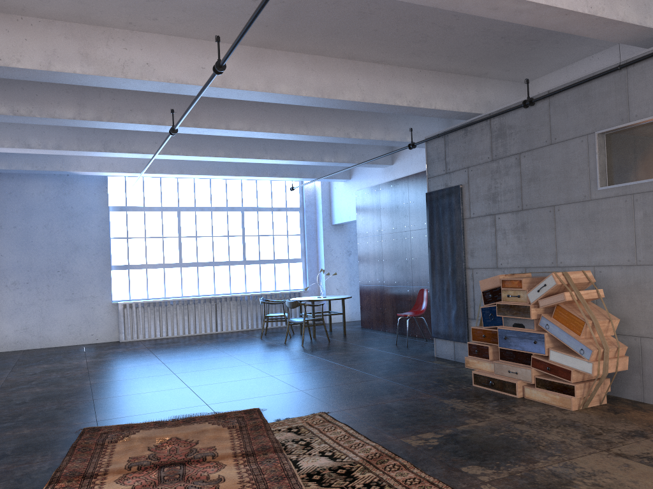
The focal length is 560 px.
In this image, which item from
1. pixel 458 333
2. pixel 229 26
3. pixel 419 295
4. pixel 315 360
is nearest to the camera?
pixel 229 26

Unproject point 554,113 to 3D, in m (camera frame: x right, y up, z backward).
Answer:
(2.29, 1.61, -6.35)

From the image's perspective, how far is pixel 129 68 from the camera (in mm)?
5776

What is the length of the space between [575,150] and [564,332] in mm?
2039

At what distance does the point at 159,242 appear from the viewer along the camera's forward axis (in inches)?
513

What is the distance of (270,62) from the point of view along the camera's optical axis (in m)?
6.45

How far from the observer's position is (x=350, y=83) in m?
6.90

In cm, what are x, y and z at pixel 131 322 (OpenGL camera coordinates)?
(-481, -144, -1241)

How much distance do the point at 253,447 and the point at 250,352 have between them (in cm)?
547

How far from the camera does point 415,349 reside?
936 cm

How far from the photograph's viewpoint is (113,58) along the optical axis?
18.7 ft

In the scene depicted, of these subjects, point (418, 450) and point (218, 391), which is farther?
point (218, 391)

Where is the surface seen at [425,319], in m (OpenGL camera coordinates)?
(1.41, -1.19, -10.65)

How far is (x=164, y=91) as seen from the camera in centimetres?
623

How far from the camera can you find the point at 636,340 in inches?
217

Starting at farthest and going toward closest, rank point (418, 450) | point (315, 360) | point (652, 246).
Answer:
point (315, 360)
point (652, 246)
point (418, 450)

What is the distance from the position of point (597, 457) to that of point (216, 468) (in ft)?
8.98

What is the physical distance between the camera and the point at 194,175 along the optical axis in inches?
463

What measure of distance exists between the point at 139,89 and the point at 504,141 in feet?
14.3

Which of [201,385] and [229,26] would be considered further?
[201,385]

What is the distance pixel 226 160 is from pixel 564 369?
23.5ft

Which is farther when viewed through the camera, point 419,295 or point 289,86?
point 419,295

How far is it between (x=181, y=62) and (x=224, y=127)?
2043mm
